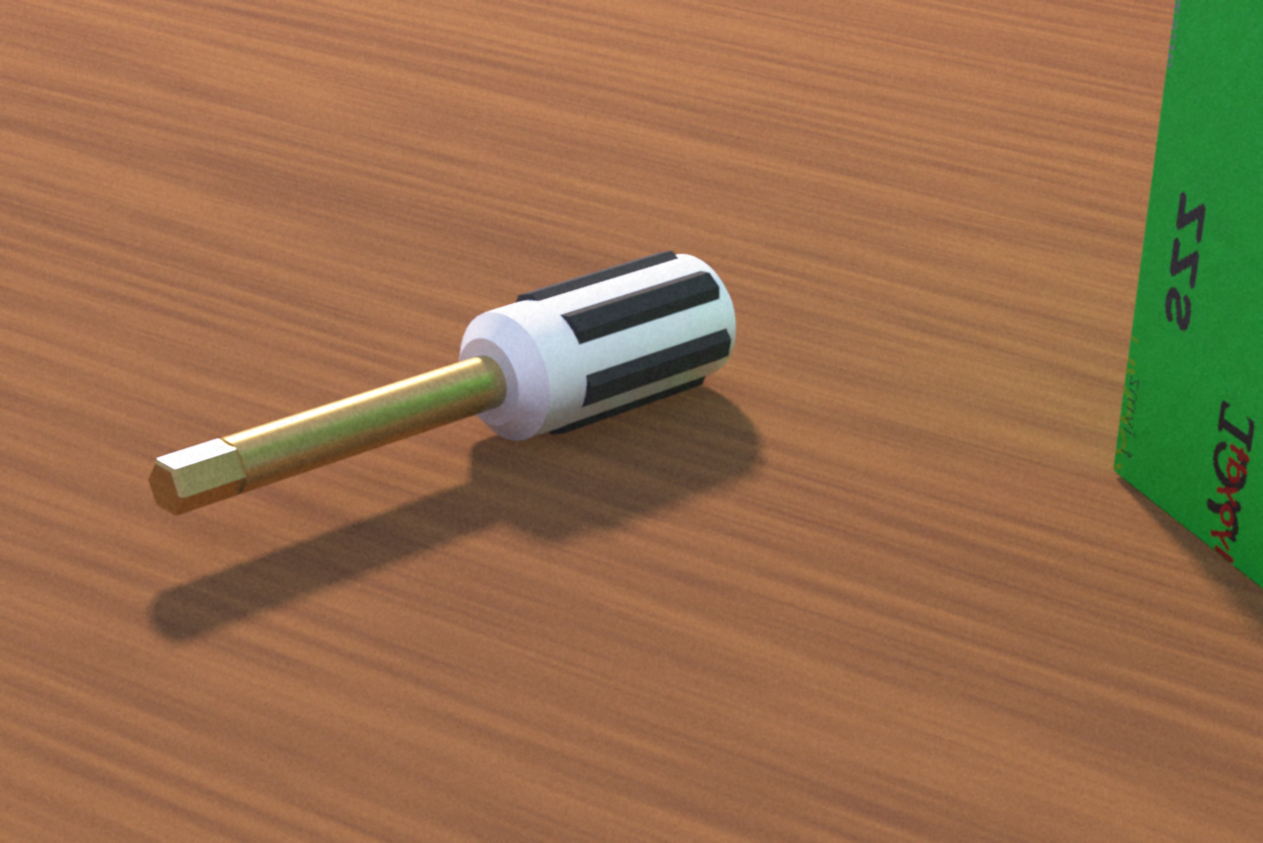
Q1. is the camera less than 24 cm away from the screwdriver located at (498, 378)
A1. No

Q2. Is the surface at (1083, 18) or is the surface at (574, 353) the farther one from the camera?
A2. The surface at (1083, 18)

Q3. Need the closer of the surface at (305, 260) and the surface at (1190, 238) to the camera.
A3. The surface at (1190, 238)

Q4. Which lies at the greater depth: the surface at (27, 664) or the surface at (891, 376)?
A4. The surface at (891, 376)

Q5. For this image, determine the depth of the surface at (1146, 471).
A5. 37.4 cm

